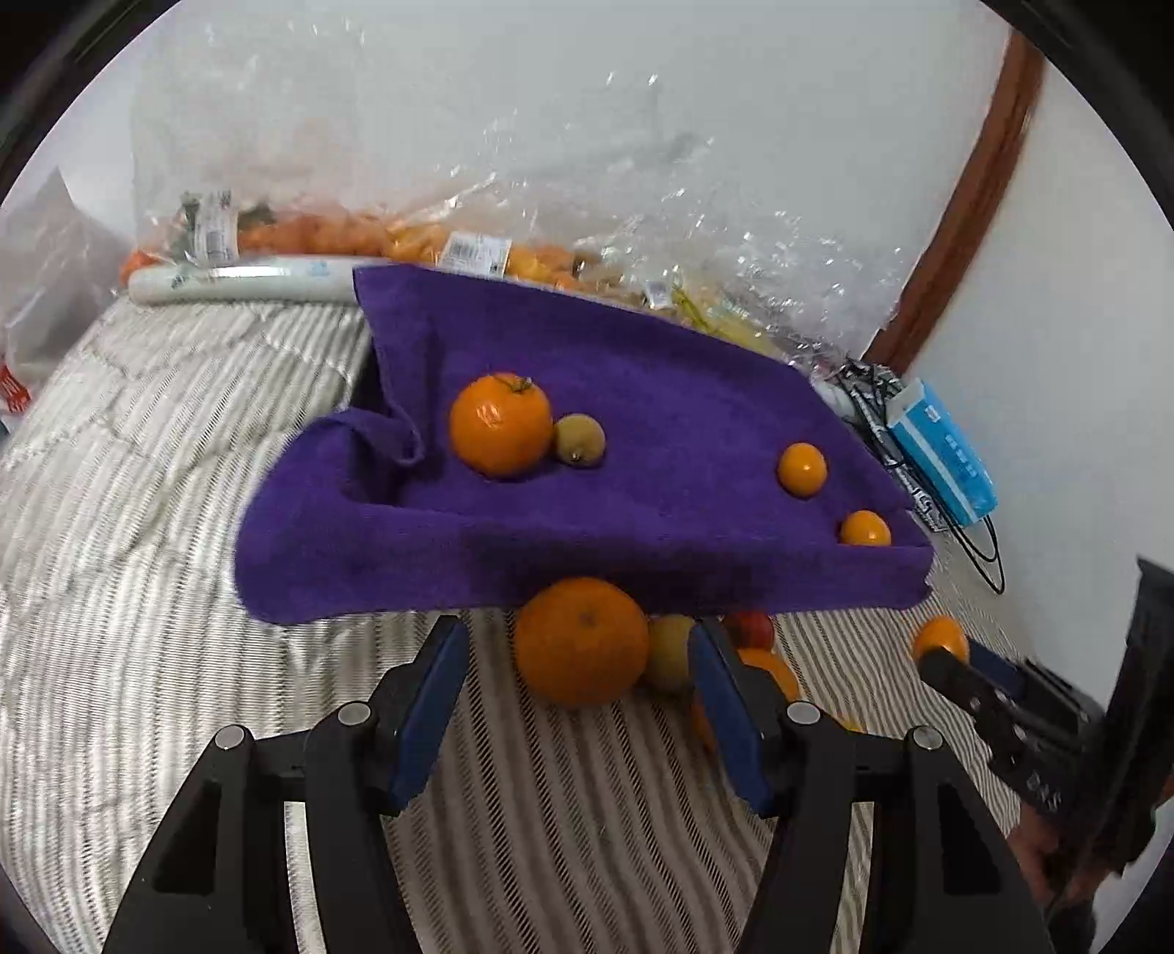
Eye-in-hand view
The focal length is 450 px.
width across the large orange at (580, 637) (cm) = 4.2
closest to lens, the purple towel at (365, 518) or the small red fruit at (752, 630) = purple towel
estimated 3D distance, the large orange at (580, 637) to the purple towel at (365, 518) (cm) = 7.0
